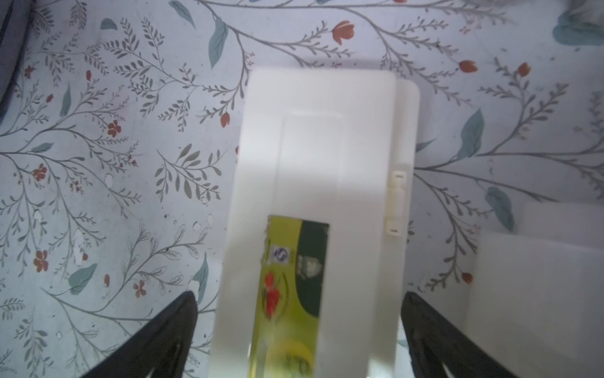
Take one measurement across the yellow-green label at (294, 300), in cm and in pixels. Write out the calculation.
True span ≈ 3.0 cm
Opposite edges: (257, 296), (320, 303)
Apparent span = √((320 - 257)² + (303 - 296)²) = 63 px
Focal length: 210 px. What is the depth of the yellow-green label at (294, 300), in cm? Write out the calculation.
Distance = focal length · true span / apparent span = 210 · 3.0 / 63 = 10.0 cm
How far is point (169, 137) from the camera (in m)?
0.171
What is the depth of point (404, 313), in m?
0.095
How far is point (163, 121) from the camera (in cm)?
17.4
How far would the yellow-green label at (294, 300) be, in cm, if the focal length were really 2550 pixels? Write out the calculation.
Distance = focal length · true span / apparent span = 2550 · 3.0 / 63 = 121.4 cm
